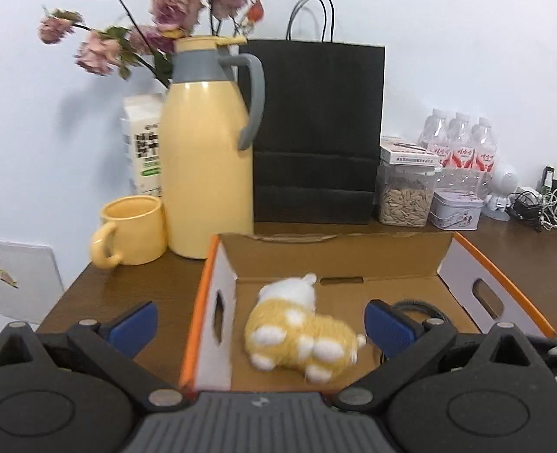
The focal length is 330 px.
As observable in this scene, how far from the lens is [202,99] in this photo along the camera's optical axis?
0.39 m

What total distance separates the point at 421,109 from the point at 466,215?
24.2cm

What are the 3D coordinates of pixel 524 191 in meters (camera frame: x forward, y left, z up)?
(0.634, -0.614, 0.083)

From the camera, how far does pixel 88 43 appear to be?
0.36 m

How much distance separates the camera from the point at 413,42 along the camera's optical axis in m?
0.56

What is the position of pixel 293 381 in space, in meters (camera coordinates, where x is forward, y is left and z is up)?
(0.274, -0.015, -0.142)

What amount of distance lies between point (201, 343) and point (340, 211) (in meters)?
0.42

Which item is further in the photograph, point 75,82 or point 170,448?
point 75,82

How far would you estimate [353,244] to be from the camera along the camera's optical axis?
40.5 cm

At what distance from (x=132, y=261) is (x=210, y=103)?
0.818 ft

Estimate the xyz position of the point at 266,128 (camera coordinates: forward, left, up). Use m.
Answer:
(0.545, 0.020, 0.170)

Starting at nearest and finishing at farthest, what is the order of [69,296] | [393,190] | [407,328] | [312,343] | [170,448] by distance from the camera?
1. [170,448]
2. [407,328]
3. [312,343]
4. [69,296]
5. [393,190]

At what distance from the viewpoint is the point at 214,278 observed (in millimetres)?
321

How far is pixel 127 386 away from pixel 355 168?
548 millimetres

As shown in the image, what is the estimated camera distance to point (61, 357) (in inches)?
3.02

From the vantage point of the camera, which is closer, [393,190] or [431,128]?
[393,190]

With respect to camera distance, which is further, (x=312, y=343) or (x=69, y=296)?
(x=69, y=296)

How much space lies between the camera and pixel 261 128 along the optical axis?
1.790 ft

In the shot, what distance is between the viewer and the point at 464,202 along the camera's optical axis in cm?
56.7

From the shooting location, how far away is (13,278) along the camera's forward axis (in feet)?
2.64

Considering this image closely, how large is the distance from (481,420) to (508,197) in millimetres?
815

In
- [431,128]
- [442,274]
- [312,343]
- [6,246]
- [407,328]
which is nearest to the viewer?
[407,328]

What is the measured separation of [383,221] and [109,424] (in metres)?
0.60
